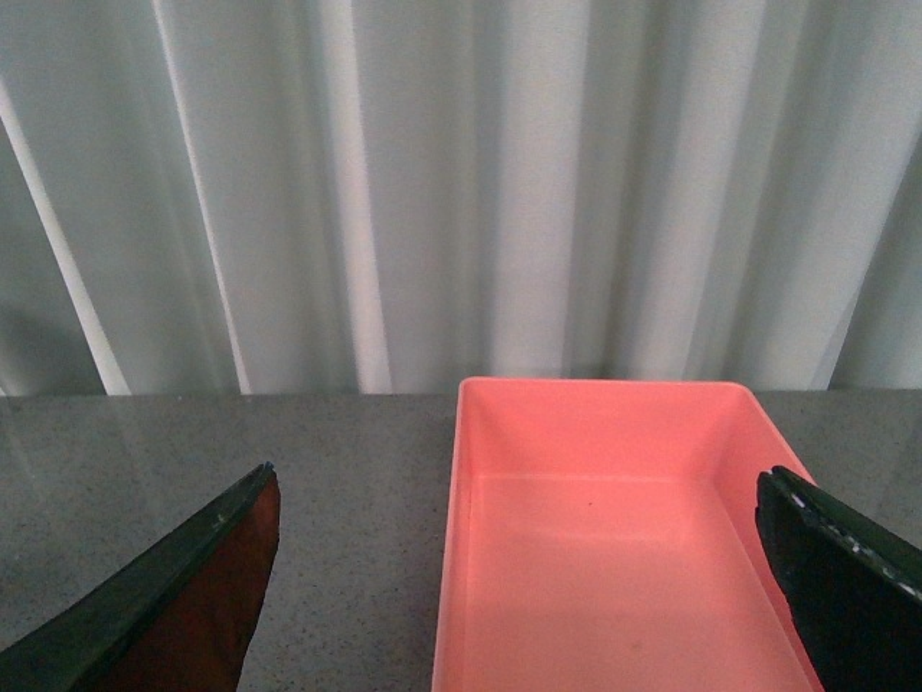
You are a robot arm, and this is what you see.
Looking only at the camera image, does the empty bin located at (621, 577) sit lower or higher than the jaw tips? Lower.
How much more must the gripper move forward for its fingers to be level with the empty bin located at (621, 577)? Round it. 22 centimeters forward.
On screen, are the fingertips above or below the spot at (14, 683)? Above.
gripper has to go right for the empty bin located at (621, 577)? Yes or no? Yes.
